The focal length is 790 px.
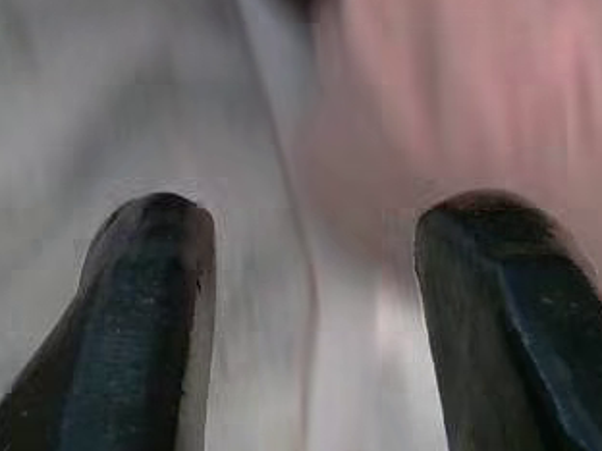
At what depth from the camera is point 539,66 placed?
0.359 metres

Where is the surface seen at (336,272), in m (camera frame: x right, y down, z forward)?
(0.030, 0.039, 0.666)

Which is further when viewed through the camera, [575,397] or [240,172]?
[240,172]

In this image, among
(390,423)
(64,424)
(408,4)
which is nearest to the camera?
(64,424)

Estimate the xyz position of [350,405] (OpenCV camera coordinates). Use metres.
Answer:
(0.039, 0.145, 0.644)

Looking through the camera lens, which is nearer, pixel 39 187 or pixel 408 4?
pixel 408 4

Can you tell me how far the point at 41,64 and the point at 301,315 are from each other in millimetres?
364

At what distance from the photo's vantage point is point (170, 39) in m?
0.753

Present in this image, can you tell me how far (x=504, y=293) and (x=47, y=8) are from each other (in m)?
0.785

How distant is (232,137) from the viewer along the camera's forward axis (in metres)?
0.711

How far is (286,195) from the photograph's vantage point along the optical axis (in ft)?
2.252

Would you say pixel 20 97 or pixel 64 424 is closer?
pixel 64 424

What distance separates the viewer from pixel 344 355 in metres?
0.652

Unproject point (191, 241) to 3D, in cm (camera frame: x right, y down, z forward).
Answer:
(-1.2, 0.2, 8.2)

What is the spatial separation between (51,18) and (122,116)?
0.139 metres

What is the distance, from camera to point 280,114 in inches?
27.65

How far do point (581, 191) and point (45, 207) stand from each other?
497 millimetres

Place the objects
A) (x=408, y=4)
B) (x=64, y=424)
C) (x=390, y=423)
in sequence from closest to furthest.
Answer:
(x=64, y=424) < (x=408, y=4) < (x=390, y=423)

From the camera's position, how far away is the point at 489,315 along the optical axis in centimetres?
7.3

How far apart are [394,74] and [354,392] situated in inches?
13.44

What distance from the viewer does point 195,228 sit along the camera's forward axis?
0.086 m

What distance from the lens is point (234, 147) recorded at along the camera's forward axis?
27.82 inches

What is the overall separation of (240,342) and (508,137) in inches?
13.83
